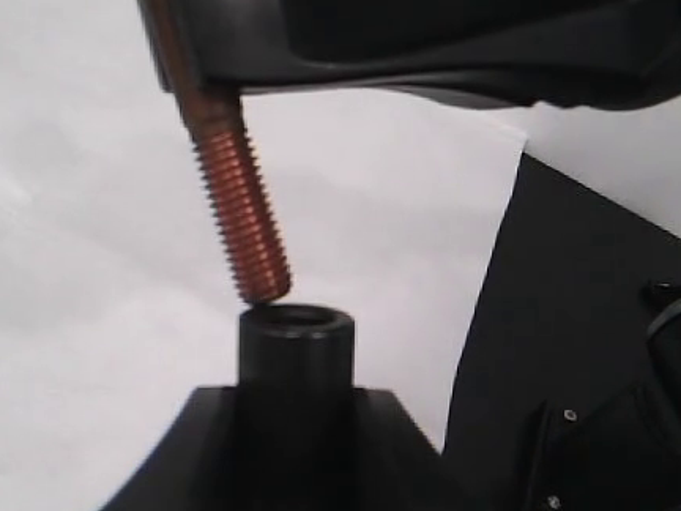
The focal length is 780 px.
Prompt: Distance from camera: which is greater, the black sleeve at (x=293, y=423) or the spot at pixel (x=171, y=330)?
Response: spot at pixel (x=171, y=330)

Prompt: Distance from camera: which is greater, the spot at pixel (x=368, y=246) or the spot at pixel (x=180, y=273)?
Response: spot at pixel (x=368, y=246)

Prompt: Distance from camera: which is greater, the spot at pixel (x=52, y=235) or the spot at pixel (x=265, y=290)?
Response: spot at pixel (x=52, y=235)

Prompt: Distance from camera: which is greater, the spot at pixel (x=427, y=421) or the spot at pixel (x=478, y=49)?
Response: spot at pixel (x=427, y=421)

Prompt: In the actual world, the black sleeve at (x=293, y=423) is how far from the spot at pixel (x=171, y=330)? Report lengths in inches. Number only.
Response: 14.6

